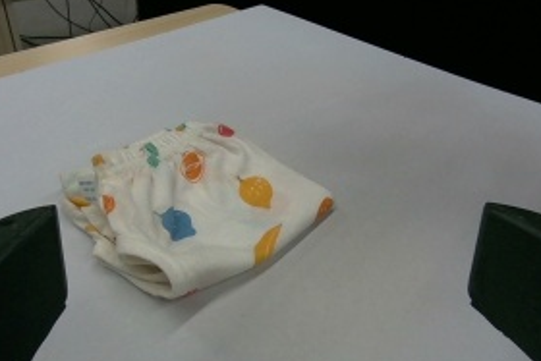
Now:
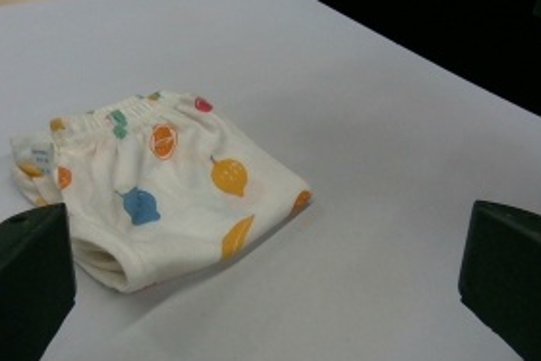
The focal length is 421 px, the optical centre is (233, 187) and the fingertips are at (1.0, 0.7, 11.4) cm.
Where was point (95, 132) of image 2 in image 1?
[131, 163]
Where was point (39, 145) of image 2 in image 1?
[85, 177]
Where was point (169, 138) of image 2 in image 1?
[197, 162]
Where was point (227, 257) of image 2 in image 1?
[260, 263]
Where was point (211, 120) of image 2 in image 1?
[234, 143]
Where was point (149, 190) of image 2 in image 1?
[184, 209]
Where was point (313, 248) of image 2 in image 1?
[341, 249]
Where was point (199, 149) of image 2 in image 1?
[226, 170]
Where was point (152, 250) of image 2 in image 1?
[191, 260]
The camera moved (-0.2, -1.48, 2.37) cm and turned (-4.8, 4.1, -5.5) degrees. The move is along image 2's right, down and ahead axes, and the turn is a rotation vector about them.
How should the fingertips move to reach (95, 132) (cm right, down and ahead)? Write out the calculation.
In image 1: (131, 163)
Lens distortion: small
Without the rotation = (131, 163) rotated by (4.8, -4.1, 5.5) degrees = (102, 115)
Shift in y = 115 − 132 = -17 px
Pixels from centre = 115 − 187 = -72 px
Depth = (focal length × move down − pixels from centre × move ahead) ÷ shift = (421 × (-1.48) − (-72) × 2.37) ÷ (-17) = (-623.08 − (-170.64)) ÷ (-17) = -452.44 ÷ (-17) = 26.6 cm
Right of the camera = (x − centre x) × depth ÷ focal length = (95 − 233) × 26.6 ÷ 421 = -8.7 cm
Down from the camera = (y − centre y) × depth ÷ focal length = (132 − 187) × 26.6 ÷ 421 = -3.5 cm
From the fingertips = (right, down, depth) − fingertips = (-8.7, -3.5, 26.6) − (1.0, 0.7, 11.4) = (-9.7, -4.2, 15.2) cm
Between the fingers? no
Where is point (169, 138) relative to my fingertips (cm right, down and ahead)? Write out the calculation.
In image 1: (197, 162)
Lens distortion: small, but the shift is too small to rely on once the turn is undone
Depth by eye ≈ 29.9 cm
Right of the camera = (x − centre x) × depth ÷ focal length = (169 − 233) × 29.9 ÷ 421 = -4.5 cm
Down from the camera = (y − centre y) × depth ÷ focal length = (138 − 187) × 29.9 ÷ 421 = -3.5 cm
From the fingertips = (right, down, depth) − fingertips = (-4.5, -3.5, 29.9) − (1.0, 0.7, 11.4) = (-5.5, -4.2, 18.5) cm
Between the fingers? no
